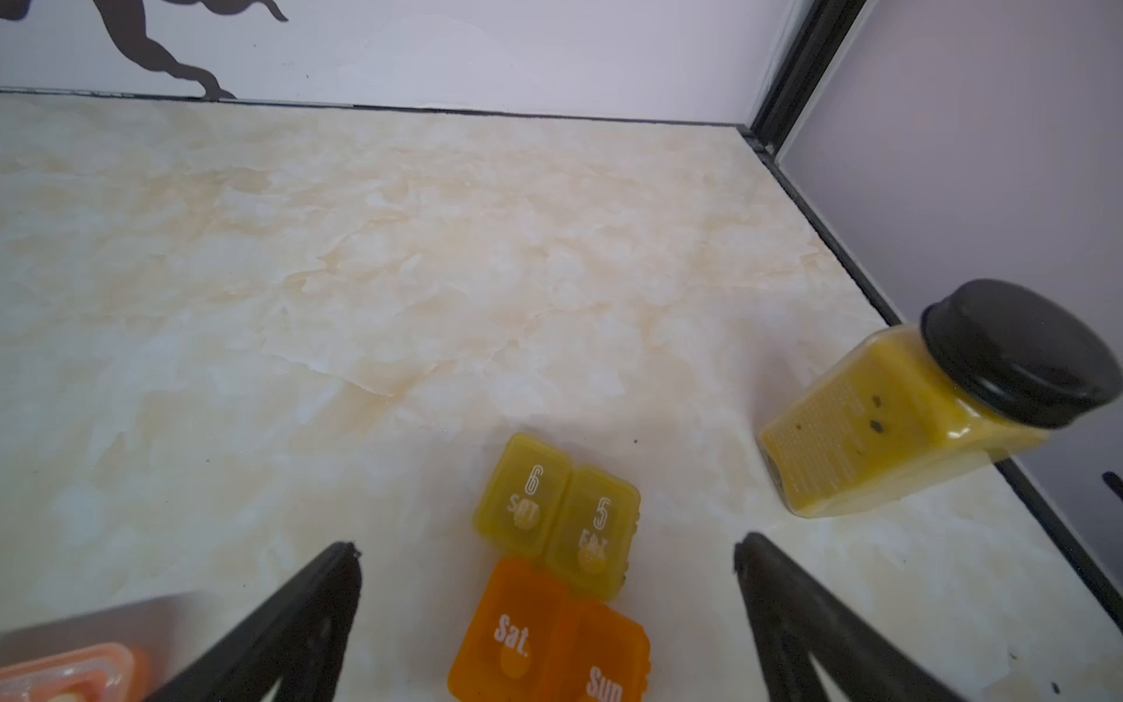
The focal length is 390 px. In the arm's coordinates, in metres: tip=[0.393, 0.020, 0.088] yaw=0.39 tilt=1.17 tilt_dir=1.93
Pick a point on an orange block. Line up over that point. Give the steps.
Orange block: pixel (547, 644)
Spot straight below the gripper: (537, 610)
Error right in the image ≈ 0.004 m
Error up in the image ≈ -0.009 m
Image right, in the arm's axes = (cos(yaw), sin(yaw)) = (cos(0.39), sin(0.39)) = (0.925, 0.380)
Image up, in the arm's axes = (-sin(yaw), cos(yaw)) = (-0.380, 0.925)
Move = error right × image right + error up × image up = 0.004 × (0.925, 0.380) + (-0.009) × (-0.380, 0.925) = (0.007, -0.007) m
Target = tip + move = (0.393, 0.020) + (0.007, -0.007) = (0.400, 0.013) m
Distance to move = √(0.007² + (-0.007)²) = 0.010 m
Lined up already (within 0.02 m)? 0.010 < 0.02, so yes
